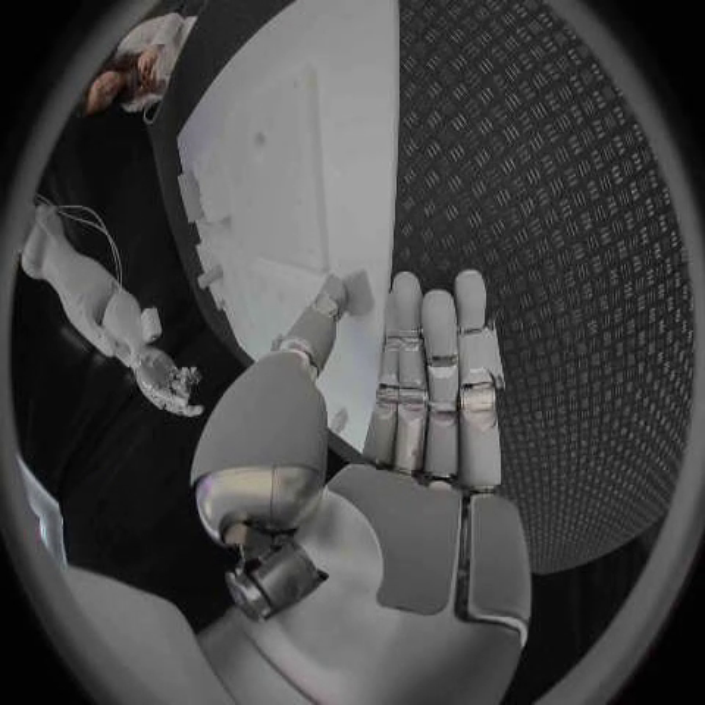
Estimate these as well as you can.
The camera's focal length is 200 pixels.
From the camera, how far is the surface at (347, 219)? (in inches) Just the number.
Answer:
4.7
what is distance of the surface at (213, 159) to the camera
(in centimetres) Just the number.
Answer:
15.0
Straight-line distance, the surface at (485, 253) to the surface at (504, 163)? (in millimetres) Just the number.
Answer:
39
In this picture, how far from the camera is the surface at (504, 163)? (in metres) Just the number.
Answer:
0.063
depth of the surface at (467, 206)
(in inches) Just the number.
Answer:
3.3
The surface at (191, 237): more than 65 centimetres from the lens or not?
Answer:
no
